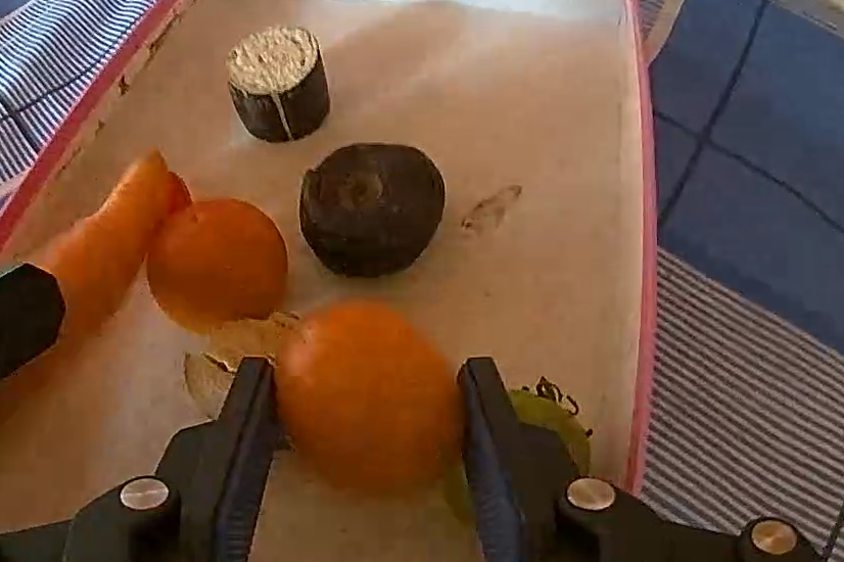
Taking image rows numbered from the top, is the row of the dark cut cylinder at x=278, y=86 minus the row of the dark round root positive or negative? Negative
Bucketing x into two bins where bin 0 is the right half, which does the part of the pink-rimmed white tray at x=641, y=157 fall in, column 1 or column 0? Column 0
